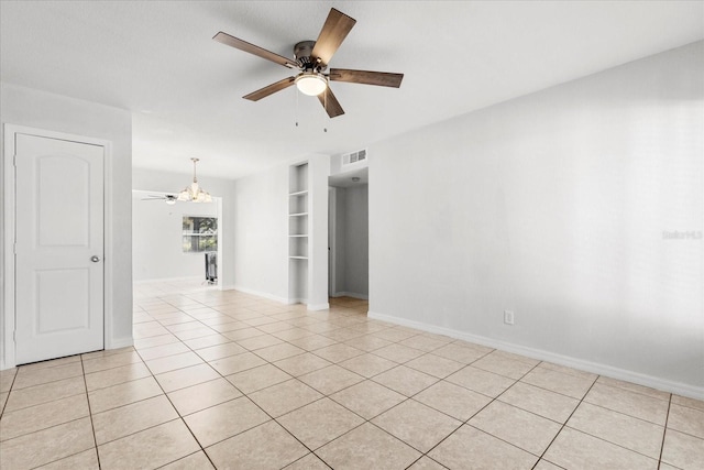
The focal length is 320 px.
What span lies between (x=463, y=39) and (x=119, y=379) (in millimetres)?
4007

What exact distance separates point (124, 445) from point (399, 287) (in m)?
3.39

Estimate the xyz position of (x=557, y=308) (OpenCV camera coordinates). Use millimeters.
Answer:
(2007, 721, 3102)

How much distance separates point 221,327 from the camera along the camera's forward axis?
446 centimetres

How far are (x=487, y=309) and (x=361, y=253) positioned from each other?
11.3 feet

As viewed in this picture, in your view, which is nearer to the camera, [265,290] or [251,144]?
[251,144]

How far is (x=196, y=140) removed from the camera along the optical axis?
4809mm

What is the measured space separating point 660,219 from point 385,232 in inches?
117

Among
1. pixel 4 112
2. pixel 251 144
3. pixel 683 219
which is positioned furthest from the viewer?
pixel 251 144

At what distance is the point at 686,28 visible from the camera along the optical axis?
7.52ft

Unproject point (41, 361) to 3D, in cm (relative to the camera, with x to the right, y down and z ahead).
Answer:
(-312, 127, 319)

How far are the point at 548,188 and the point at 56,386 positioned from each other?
4.79 meters

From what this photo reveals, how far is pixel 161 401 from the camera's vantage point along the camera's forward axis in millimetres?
2404

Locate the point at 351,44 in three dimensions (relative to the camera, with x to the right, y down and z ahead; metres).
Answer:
(0.00, -1.47, 2.45)

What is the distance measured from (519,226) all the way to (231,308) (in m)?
4.80

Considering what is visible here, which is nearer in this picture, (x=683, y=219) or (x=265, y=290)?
(x=683, y=219)

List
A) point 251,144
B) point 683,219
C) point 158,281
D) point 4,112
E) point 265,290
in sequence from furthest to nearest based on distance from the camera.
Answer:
point 158,281 > point 265,290 > point 251,144 > point 4,112 > point 683,219

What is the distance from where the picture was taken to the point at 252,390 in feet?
8.41

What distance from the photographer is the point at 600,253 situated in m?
2.88

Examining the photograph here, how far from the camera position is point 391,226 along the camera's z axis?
15.3 feet

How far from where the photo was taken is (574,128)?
3020 mm

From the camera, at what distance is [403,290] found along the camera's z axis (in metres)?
4.49

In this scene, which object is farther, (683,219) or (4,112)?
(4,112)
